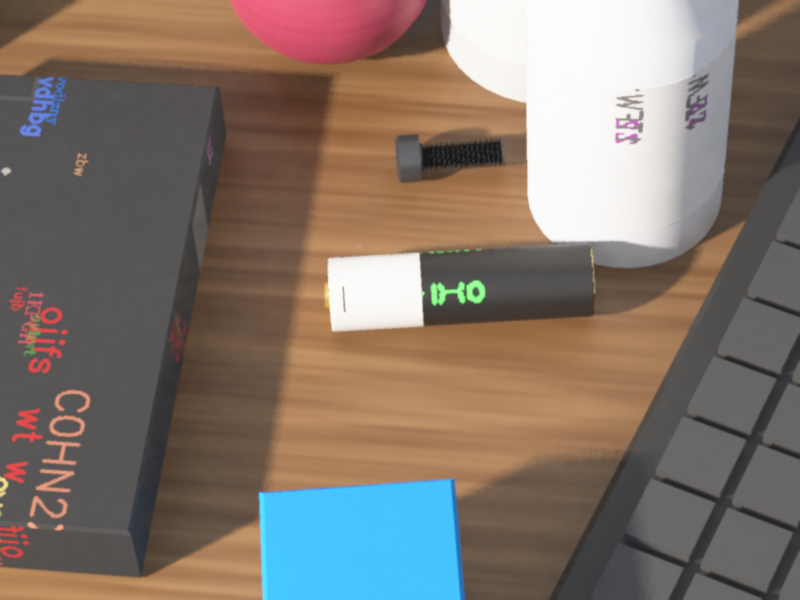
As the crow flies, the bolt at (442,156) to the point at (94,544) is 14 centimeters.
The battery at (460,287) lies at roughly 67 centimeters from the camera.
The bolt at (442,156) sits 70 centimeters from the camera.
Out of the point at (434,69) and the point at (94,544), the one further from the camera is the point at (434,69).
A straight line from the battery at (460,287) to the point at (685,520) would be 8 centimeters long.
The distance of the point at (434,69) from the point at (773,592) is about 19 centimeters.
